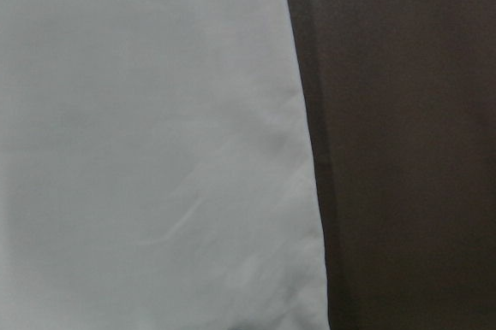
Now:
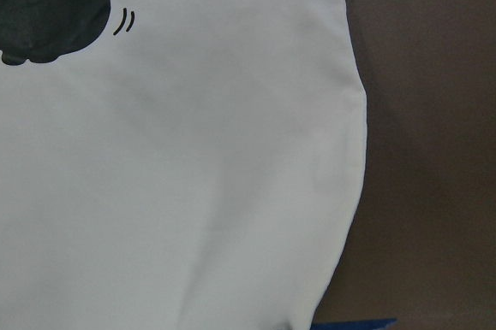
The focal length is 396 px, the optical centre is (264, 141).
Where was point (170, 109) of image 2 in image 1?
out of view
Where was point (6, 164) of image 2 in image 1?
out of view
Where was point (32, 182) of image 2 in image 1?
out of view
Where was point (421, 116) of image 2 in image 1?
out of view
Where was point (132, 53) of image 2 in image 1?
out of view
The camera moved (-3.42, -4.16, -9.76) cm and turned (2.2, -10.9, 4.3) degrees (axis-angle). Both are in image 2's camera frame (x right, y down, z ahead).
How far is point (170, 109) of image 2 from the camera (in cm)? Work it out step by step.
Match in image 1: out of view, so can't triangulate
Estimated depth ~ 27.8 cm
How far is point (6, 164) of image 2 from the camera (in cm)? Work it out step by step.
Match in image 1: out of view, so can't triangulate
Estimated depth ~ 29.4 cm
